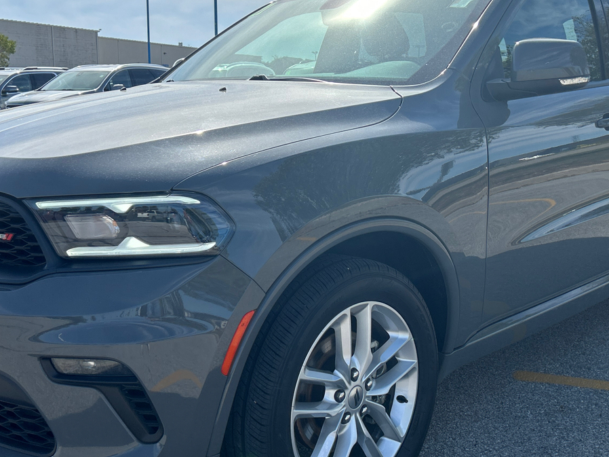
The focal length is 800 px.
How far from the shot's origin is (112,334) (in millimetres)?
1884

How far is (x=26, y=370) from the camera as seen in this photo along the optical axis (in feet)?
6.45

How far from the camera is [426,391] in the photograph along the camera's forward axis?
2637 mm

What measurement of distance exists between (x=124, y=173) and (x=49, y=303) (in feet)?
1.20

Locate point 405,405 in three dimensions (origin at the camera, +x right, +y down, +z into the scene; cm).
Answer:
(33, 58, 259)

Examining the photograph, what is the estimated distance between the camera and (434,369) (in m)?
2.66

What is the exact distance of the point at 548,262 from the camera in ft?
10.2

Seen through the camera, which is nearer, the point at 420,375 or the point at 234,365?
the point at 234,365

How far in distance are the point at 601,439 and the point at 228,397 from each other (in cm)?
169

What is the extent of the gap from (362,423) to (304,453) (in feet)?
0.74

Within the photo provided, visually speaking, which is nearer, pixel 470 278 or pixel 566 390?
pixel 470 278

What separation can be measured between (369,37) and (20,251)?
165cm

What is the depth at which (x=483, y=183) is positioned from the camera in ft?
8.89

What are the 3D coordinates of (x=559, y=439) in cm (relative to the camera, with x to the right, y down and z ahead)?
(98, 81, 304)

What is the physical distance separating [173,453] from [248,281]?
1.54ft

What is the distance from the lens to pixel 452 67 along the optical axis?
9.07 ft

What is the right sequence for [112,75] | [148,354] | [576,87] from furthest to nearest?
[112,75], [576,87], [148,354]

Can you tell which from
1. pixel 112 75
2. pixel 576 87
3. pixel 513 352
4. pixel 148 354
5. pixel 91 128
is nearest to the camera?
pixel 148 354

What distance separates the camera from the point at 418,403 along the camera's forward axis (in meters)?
2.61

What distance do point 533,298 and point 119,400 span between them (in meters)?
1.80

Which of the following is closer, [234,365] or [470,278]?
[234,365]

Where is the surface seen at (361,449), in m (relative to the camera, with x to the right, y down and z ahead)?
(0.18, 0.71, 2.55)

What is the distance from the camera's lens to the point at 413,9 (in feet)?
10.2
